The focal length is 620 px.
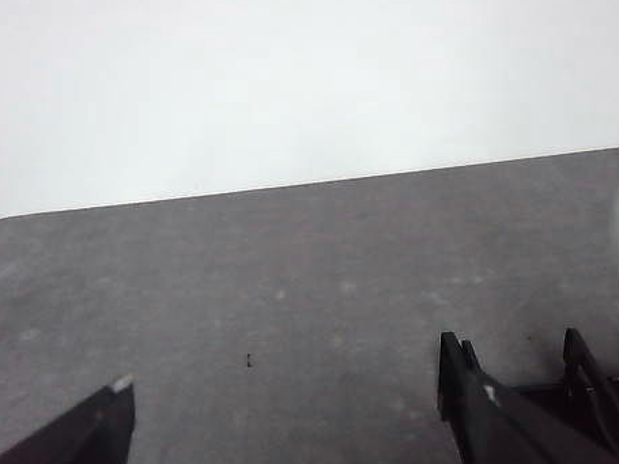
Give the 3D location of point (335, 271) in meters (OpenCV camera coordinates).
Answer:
(0.026, 0.039, 0.610)

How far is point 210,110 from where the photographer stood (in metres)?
0.707

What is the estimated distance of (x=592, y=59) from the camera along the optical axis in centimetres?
70.0

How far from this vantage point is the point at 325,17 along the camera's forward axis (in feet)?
2.162

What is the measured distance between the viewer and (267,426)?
46.4 cm

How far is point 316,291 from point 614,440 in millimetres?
279

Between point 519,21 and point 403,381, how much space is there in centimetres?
41.9

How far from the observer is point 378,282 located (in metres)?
0.591

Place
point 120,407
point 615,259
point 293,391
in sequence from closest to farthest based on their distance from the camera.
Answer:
1. point 120,407
2. point 293,391
3. point 615,259

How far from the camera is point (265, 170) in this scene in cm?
75.1

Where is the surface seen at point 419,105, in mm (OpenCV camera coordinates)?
(127, -146, 718)

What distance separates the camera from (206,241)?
0.674 metres

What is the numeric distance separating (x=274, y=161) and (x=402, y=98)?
0.166 metres

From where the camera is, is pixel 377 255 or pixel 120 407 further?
pixel 377 255

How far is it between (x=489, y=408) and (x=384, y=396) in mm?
386

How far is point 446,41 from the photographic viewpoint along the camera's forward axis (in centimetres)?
68.1

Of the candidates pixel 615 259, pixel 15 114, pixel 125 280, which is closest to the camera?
pixel 615 259

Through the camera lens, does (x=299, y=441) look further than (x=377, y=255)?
No

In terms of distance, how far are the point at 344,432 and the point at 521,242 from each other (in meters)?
0.285

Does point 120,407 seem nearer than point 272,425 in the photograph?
Yes

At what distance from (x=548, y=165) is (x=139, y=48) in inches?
19.07

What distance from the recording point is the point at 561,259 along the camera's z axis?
593mm

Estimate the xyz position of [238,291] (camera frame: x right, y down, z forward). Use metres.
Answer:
(-0.069, 0.058, 0.597)
